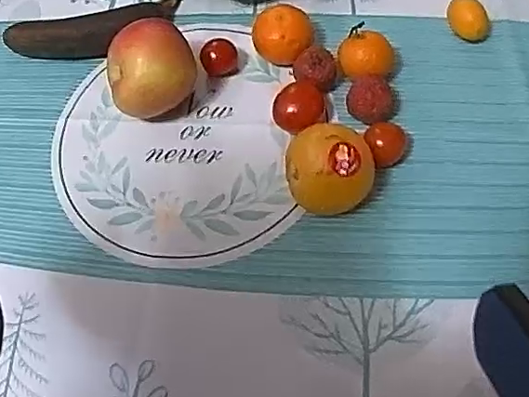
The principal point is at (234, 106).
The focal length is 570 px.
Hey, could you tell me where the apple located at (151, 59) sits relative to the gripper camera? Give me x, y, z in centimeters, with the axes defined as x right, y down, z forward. -5.7, -4.1, 36.5
